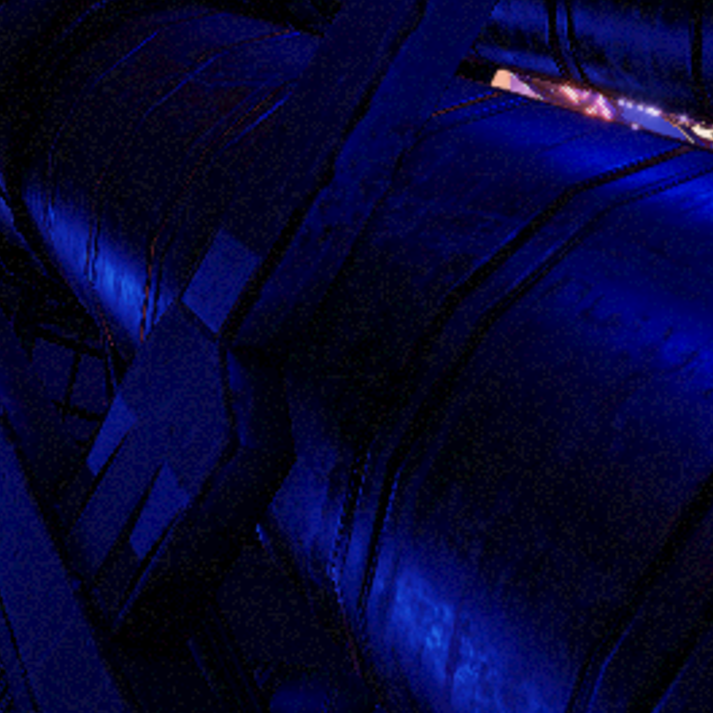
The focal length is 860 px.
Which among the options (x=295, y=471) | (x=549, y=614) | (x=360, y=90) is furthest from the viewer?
(x=295, y=471)

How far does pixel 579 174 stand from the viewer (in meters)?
1.63

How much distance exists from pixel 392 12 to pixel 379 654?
1.11m

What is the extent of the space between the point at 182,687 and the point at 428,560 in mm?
451

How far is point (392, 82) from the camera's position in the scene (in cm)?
137

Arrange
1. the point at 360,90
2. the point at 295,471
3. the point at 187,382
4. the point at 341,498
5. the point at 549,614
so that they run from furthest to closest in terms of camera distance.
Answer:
the point at 295,471 → the point at 341,498 → the point at 187,382 → the point at 360,90 → the point at 549,614

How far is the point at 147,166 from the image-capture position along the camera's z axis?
7.83 feet

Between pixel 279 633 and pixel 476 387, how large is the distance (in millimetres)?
5090

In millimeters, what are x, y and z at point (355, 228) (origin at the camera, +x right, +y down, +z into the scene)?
(-9, -223, 1469)

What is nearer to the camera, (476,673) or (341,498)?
(476,673)

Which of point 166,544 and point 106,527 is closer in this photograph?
point 166,544

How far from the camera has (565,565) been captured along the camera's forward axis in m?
1.28

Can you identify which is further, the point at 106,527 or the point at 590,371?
the point at 106,527

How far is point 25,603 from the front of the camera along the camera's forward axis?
1.63m

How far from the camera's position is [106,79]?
2.79m

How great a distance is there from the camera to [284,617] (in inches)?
241

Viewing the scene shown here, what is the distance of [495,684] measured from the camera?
1375mm

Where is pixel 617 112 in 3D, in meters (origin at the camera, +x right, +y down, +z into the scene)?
(9.34, -9.20, 32.94)

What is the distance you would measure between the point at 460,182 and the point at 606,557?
759mm

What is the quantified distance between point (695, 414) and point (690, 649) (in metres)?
0.28

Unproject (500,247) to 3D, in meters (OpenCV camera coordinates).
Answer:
(0.24, -0.20, 1.56)

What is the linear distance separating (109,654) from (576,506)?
2.49 feet

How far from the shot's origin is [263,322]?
1450 mm
